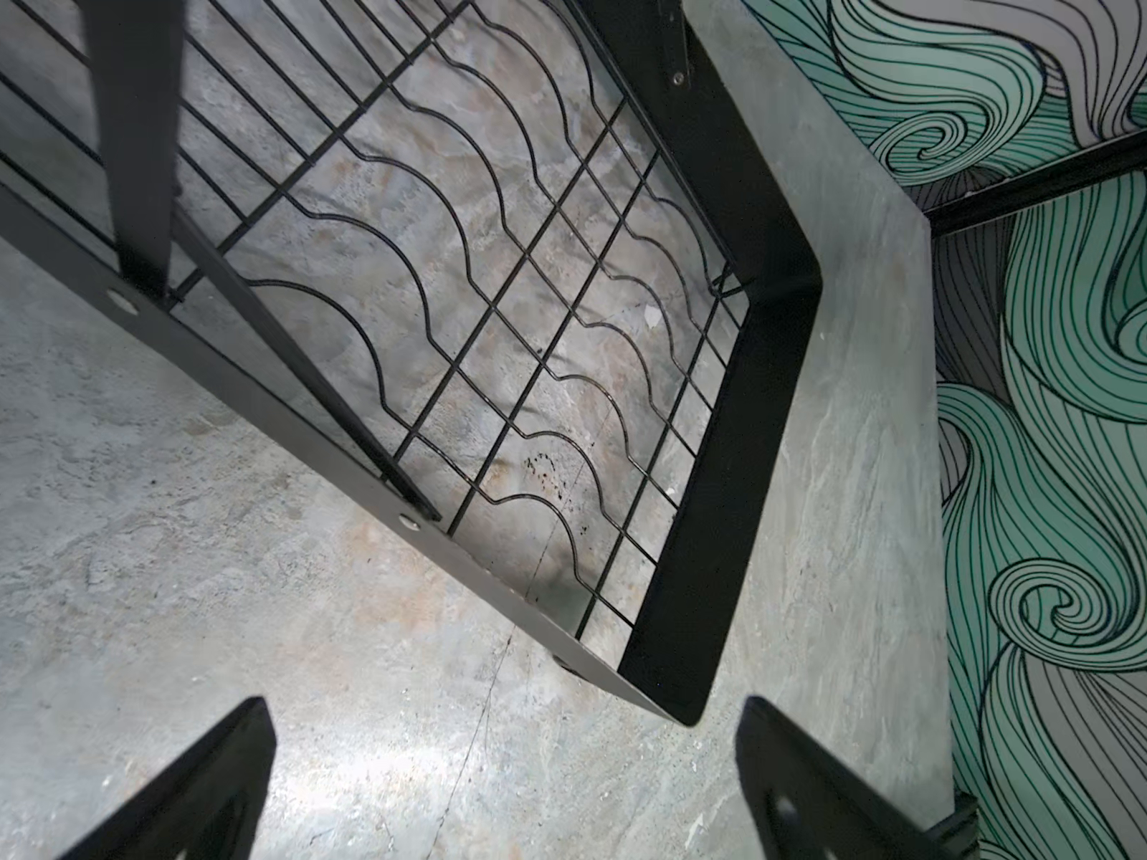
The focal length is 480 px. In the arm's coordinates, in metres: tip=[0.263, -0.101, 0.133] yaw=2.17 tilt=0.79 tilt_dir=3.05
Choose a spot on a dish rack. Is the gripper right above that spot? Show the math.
Dish rack: pixel (439, 222)
Where the gripper would land: (332, 607)
Error right in the image ≈ 0.040 m
Error up in the image ≈ 0.163 m
Image right, in the arm's axes = (cos(yaw), sin(yaw)) = (cos(2.17), sin(2.17)) = (-0.564, 0.826)
Image up, in the arm's axes = (-sin(yaw), cos(yaw)) = (-0.826, -0.564)
Move = error right * image right + error up * image up = 0.040 * (-0.564, 0.826) + 0.163 * (-0.826, -0.564) = (-0.157, -0.059) m
Target = tip + move = (0.263, -0.101) + (-0.157, -0.059) = (0.106, -0.160) m
Length of the move = sqrt((-0.157)^2 + (-0.059)^2) = 0.168 m
Lined up (within 0.02 m)? 0.168 >= 0.02, so no
